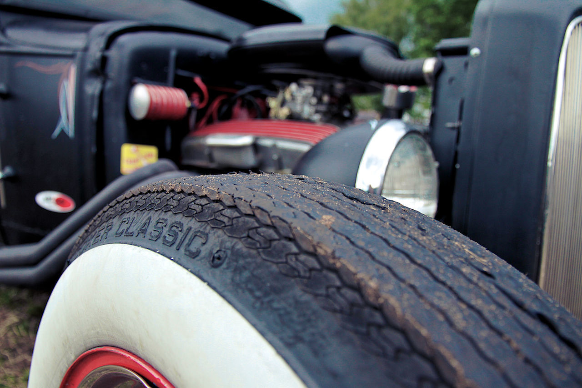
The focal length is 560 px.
Would you say the chrome trim strip at x=378, y=155 sits under 40 centimeters away from the camera? Reply YES or NO.
=> NO
Which has the larger depth value, the headlight housing at x=400, y=168 or the black rubber hose at x=392, y=67?
=> The black rubber hose lies farther out.
In this picture, how far from the camera is the spot at x=5, y=168? (Unit: cm)
=> Somewhere near 161.4 centimeters.
I want to know how far the spot at x=256, y=300 is from the camera. (Unit: cm)
=> Around 71.9 centimeters.
Let me check the distance from the black rubber hose at x=392, y=67 to the chrome trim strip at x=378, y=155. (Unit: cm)
=> Straight line: 44.5 centimeters.
Compute the depth of the spot at x=310, y=233 in camera coordinates. (Unit: cm)
=> Roughly 72.9 centimeters from the viewpoint.
I want to know how far the spot at x=505, y=245 is from the headlight housing at x=400, y=168. (Unit: cm)
=> Around 25.7 centimeters.
